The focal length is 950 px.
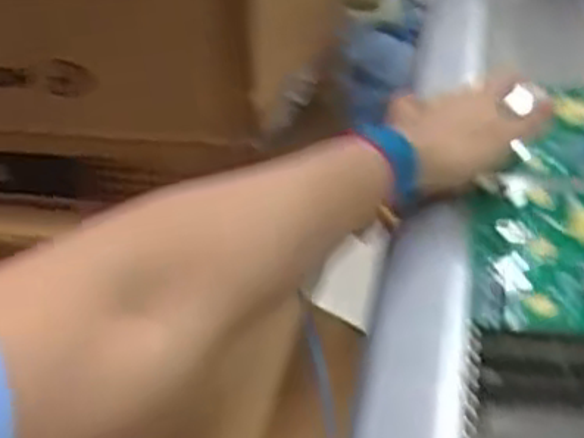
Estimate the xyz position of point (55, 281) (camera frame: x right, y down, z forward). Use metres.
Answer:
(-0.082, 0.022, 0.327)

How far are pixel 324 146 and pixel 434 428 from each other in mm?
160

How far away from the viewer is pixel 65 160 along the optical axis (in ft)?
2.439

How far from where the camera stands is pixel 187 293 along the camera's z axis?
37.9cm

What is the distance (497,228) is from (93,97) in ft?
1.077

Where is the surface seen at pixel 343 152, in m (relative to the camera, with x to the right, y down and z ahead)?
(0.026, -0.034, 0.485)

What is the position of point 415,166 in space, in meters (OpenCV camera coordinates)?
(0.069, -0.029, 0.528)

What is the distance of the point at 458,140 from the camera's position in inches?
21.08

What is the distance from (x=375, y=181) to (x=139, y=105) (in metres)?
0.260

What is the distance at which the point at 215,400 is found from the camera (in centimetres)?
49.5

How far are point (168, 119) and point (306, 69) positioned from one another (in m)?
0.122

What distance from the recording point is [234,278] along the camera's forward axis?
1.357 feet

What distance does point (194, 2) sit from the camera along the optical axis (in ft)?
2.153

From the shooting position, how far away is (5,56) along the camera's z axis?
2.322ft

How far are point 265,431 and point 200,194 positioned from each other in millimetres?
149

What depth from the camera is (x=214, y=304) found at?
0.393 meters

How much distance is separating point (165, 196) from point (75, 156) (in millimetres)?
360

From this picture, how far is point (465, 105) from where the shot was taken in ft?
1.870
